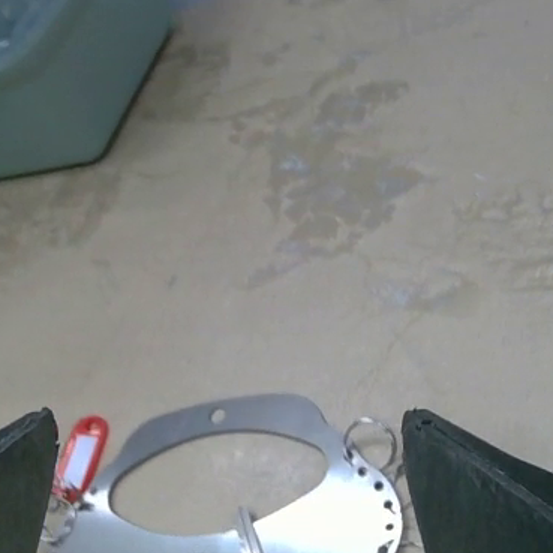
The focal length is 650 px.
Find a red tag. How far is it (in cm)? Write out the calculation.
Location: (87, 439)
Endpoints: (64, 498), (97, 416)
Span in the image = √((97 - 64)² + (498 - 416)²) = 88 px
Real span ≈ 4.7 cm
Depth = focal length × real span / span in the image = 650 × 4.7 / 88 = 34.7 cm
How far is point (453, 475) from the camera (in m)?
0.114
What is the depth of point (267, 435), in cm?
30.8
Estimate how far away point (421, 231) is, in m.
0.339
